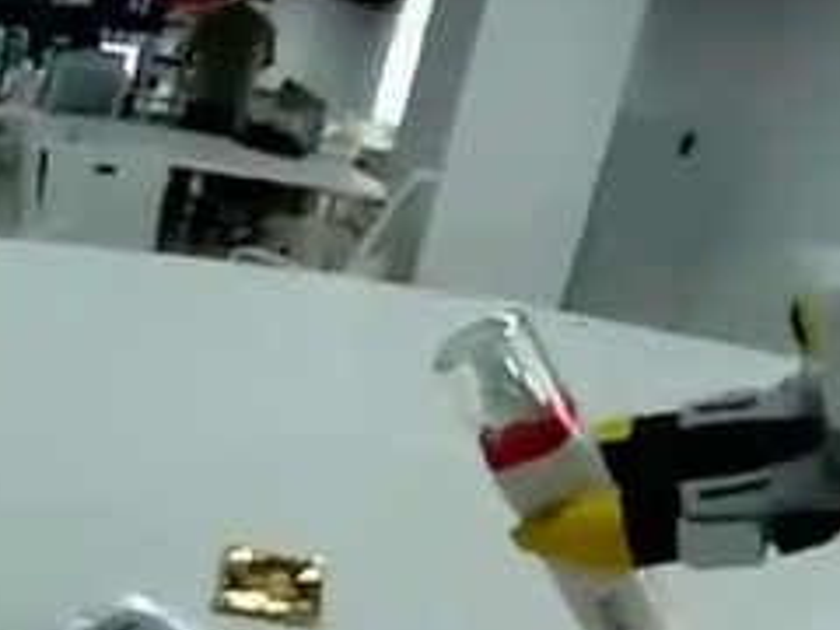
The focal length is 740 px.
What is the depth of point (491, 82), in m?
2.789
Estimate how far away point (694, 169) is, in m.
3.392
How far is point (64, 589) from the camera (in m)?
0.380
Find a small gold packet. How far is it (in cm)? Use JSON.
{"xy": [260, 582], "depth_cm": 44.2}
